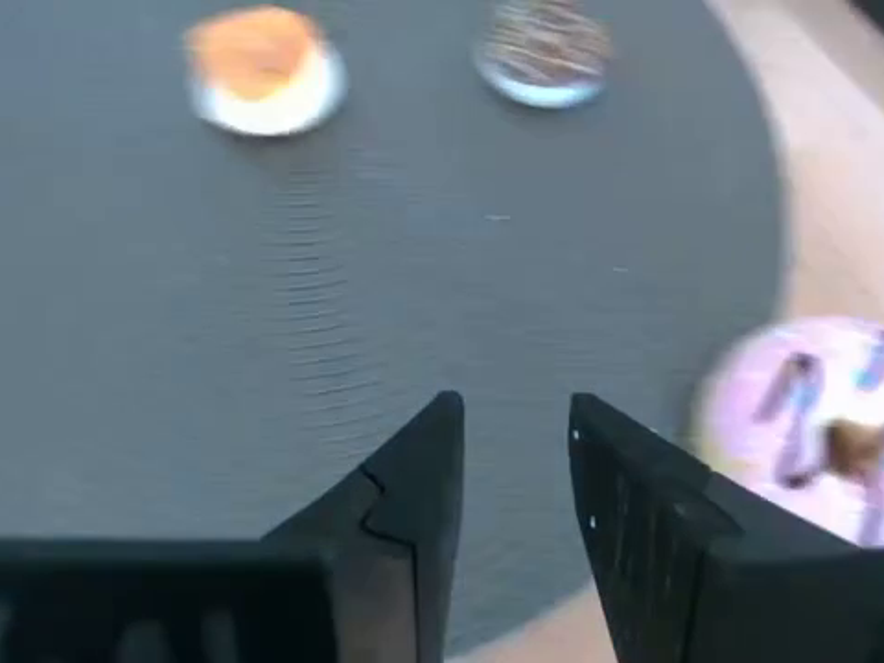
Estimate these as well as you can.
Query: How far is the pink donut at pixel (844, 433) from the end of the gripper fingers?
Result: 0.109 meters
